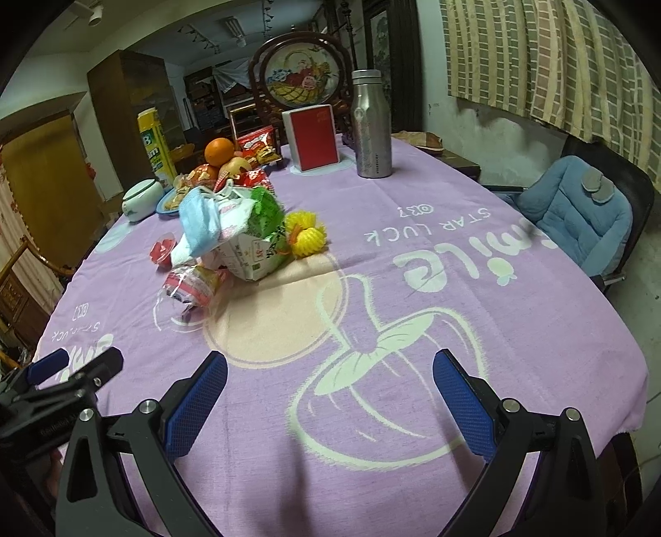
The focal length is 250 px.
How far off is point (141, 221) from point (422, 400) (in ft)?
2.40

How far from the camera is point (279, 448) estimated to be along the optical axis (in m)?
0.15

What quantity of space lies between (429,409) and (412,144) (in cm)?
148.5

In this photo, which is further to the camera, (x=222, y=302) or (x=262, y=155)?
(x=262, y=155)

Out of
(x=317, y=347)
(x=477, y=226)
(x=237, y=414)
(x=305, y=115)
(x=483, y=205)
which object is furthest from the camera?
(x=305, y=115)

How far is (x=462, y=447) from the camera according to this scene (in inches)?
4.98

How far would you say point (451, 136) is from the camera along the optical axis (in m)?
1.29

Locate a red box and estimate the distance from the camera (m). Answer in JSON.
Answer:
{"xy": [315, 139], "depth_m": 0.491}

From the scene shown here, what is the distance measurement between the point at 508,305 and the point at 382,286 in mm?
129

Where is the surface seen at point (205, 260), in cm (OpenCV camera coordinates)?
(-12.6, -2.2, 23.3)

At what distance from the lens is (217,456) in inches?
5.62

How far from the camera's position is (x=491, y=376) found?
0.517 ft

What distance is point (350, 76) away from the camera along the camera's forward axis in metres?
0.50

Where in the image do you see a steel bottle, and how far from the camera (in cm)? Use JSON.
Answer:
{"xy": [372, 124], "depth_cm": 38.0}

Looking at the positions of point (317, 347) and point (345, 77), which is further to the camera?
point (345, 77)

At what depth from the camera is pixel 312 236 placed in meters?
0.28

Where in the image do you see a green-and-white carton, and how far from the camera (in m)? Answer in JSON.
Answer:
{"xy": [260, 244], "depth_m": 0.252}

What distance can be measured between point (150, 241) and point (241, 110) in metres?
1.14

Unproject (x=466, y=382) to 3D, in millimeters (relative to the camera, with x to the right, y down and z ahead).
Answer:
(52, 38, 82)

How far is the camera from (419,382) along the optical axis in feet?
0.56
